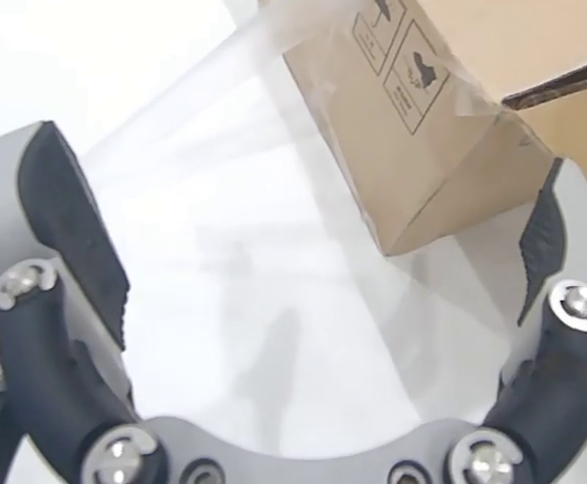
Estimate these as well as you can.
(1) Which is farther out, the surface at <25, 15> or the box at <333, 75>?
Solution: the surface at <25, 15>
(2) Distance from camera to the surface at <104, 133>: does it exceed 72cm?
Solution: no
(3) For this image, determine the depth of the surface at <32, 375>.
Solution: 7.6cm
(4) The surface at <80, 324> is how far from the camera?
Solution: 8.9cm
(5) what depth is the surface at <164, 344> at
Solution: 29.3cm
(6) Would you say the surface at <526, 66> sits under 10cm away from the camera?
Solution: no
